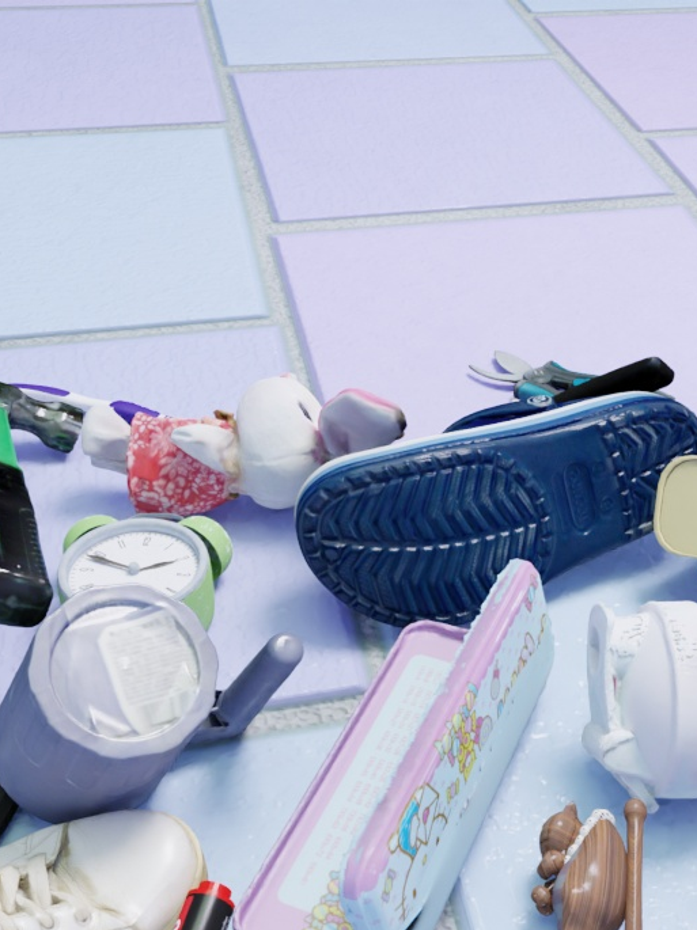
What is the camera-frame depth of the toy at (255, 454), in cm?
75.7
